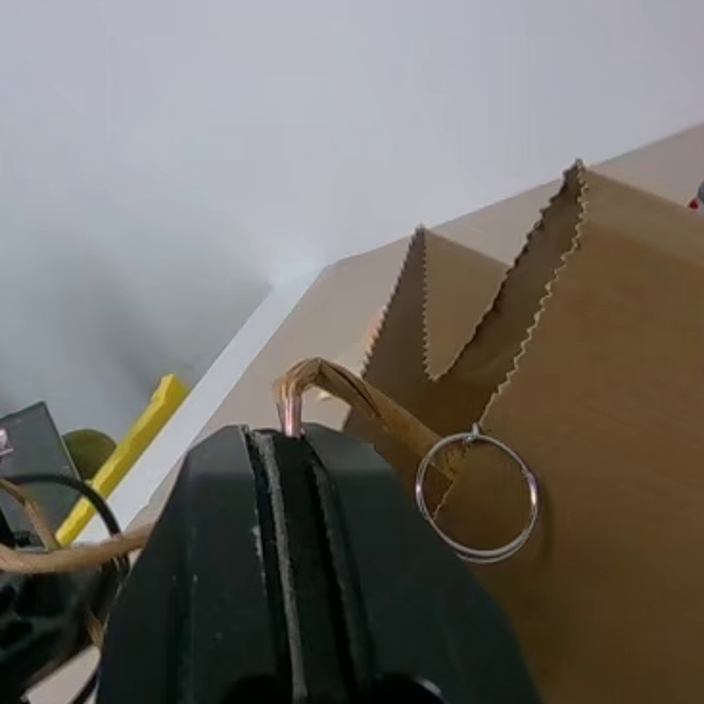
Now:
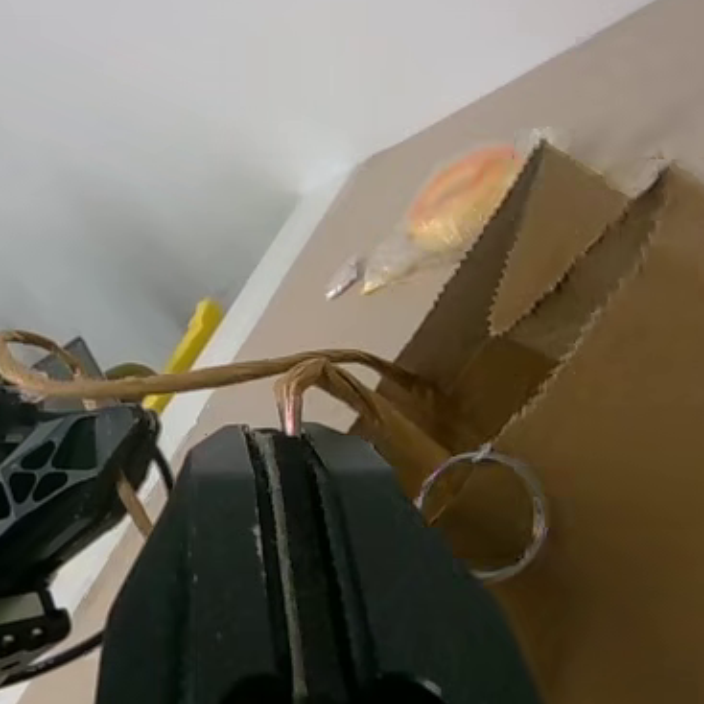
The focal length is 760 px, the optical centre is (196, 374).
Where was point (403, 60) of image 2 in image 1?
[377, 177]
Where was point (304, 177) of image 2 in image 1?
[276, 270]
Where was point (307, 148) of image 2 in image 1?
[282, 244]
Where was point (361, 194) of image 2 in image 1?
[328, 297]
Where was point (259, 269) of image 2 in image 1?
[226, 355]
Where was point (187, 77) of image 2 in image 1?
[173, 166]
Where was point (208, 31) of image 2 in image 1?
[197, 128]
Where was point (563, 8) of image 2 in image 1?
[524, 152]
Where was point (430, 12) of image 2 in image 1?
[404, 139]
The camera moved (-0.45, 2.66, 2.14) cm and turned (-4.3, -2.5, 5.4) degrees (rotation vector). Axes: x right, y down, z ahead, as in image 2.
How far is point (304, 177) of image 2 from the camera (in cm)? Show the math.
Match in image 1: (276, 270)
Lens distortion: small
With the camera's turn undone = (276, 270) rotated by (4.3, 2.5, -5.4) degrees = (298, 202)
Parallax in y = 202 - 177 = 25 px
Pixels from centre = 202 - 374 = -172 px
Depth = (focal length × move down - pixels from centre × move ahead) / parallax = (760 × 2.66 - (-172) × 2.14) / 25 = (2021.6 - (-368.08)) / 25 = 2389.68 / 25 = 95.6 cm
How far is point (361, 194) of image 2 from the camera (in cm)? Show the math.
Match in image 1: (328, 297)
Lens distortion: small
With the camera's turn undone = (328, 297) rotated by (4.3, 2.5, -5.4) degrees = (353, 224)
Parallax in y = 224 - 194 = 30 px
Pixels from centre = 224 - 374 = -150 px
Depth = (focal length × move down - pixels from centre × move ahead) / parallax = (760 × 2.66 - (-150) × 2.14) / 30 = (2021.6 - (-321)) / 30 = 2342.6 / 30 = 78.1 cm
